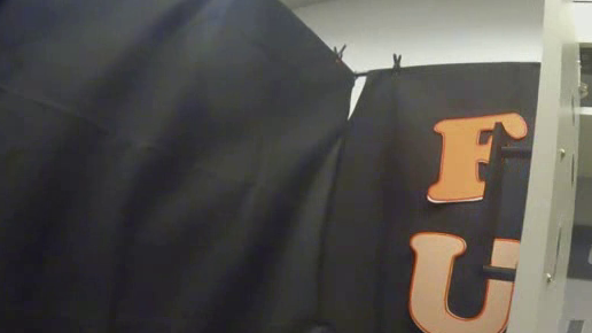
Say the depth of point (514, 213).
Its depth is about 78 centimetres.
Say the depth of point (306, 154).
Its depth is about 106 centimetres.
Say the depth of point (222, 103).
Its depth is about 83 centimetres.
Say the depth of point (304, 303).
Its depth is about 92 centimetres.
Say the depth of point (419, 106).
Its depth is about 114 centimetres.
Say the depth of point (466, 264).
Its depth is about 81 centimetres.
